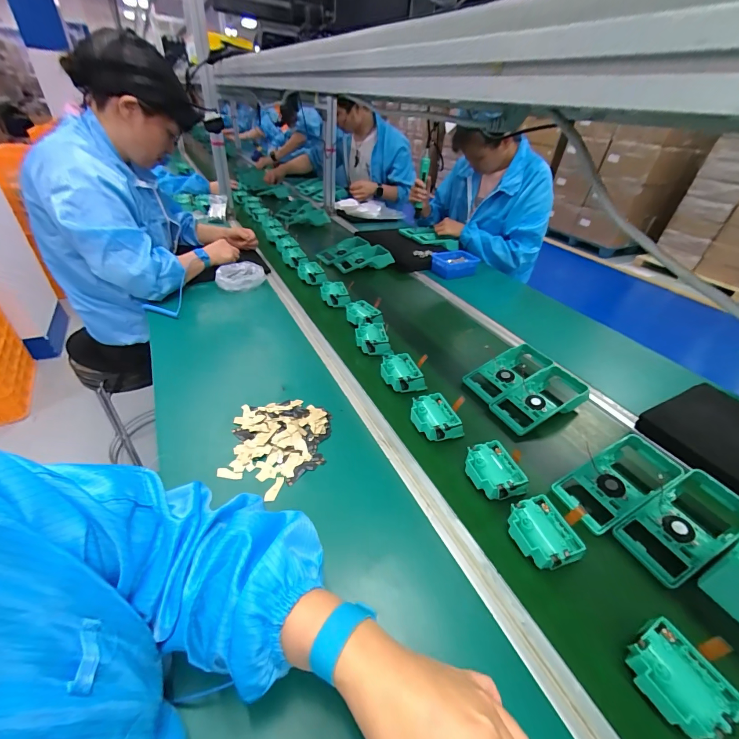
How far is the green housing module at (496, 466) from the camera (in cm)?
48.9
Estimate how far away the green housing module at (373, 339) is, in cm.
73.3
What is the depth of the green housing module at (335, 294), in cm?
88.4
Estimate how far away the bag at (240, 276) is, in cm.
90.4
